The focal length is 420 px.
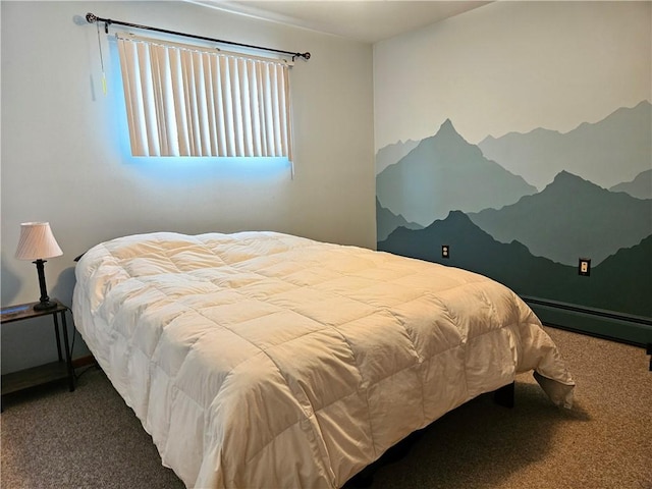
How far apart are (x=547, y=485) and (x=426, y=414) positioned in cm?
52

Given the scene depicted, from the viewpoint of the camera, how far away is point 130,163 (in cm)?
285

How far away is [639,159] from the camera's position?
268 cm

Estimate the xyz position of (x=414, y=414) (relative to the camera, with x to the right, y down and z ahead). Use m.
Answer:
(0.31, 0.60, 1.48)

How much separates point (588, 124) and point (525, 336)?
178 cm

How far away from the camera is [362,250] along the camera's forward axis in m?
2.65

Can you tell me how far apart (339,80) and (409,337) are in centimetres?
305

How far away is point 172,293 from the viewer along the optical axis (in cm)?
181

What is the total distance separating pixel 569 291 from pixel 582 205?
0.63 meters

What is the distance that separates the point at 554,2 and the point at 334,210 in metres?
2.32

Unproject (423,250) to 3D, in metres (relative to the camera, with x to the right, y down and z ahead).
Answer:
(0.93, 0.05, 4.00)

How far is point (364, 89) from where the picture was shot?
4.14m

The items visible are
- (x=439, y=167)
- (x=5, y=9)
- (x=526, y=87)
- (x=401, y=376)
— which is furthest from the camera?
(x=439, y=167)

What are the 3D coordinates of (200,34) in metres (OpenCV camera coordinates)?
(-0.92, -1.54, 3.07)

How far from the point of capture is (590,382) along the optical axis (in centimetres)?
228

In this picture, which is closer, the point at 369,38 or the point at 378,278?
the point at 378,278

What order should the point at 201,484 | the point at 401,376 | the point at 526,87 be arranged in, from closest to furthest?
the point at 201,484, the point at 401,376, the point at 526,87

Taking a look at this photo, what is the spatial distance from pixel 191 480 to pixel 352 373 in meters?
0.55

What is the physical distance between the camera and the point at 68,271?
2.68m

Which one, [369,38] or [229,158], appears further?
[369,38]

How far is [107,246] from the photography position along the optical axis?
2.52 m

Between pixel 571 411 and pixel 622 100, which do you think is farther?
pixel 622 100

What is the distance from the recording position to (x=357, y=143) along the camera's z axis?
4145 millimetres
